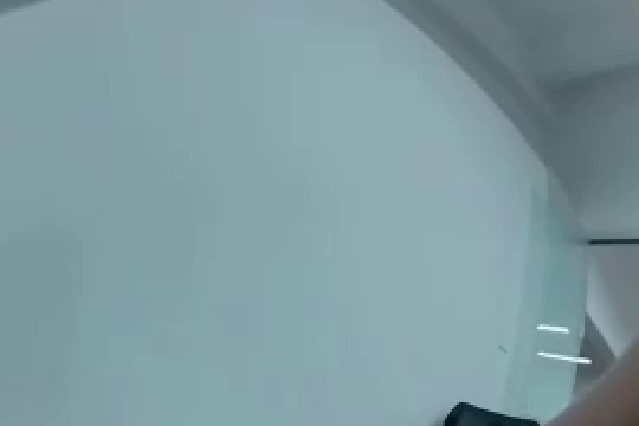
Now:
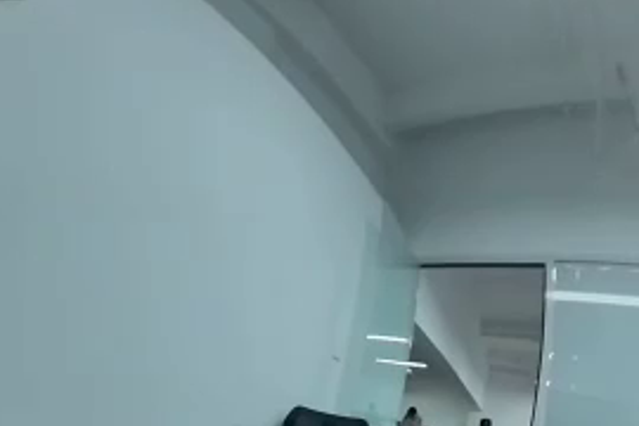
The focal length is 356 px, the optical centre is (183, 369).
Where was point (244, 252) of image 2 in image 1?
[403, 226]
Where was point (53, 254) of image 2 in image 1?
[202, 234]
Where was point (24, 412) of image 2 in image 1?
[174, 397]
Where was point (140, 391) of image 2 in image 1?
[293, 379]
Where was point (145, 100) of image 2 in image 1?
[283, 69]
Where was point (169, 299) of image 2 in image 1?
[324, 280]
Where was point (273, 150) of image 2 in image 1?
[424, 113]
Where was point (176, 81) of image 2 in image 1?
[312, 46]
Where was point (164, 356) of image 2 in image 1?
[319, 342]
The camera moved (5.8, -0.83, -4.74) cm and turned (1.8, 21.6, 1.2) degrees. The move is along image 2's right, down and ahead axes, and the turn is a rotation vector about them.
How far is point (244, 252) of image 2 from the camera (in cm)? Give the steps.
Match in image 1: (403, 226)
Lens distortion: too large to triangulate
Depth ≈ 127.8 cm
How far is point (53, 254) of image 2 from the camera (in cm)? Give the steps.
Match in image 1: (202, 234)
Lens distortion: too large to triangulate
Depth ≈ 86.0 cm
